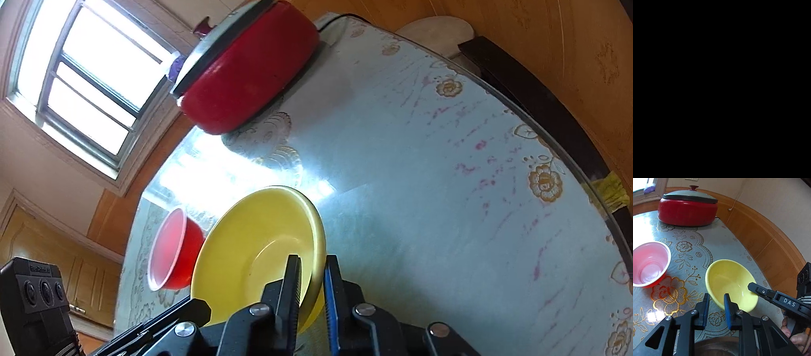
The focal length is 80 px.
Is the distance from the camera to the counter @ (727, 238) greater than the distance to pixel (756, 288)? yes
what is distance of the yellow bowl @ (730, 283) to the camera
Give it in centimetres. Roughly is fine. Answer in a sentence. The depth is 20 centimeters.
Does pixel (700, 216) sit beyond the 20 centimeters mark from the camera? yes
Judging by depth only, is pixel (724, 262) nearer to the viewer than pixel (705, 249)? yes
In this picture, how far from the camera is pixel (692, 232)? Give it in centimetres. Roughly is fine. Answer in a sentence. Pixel (692, 232) sits about 32 centimeters away.
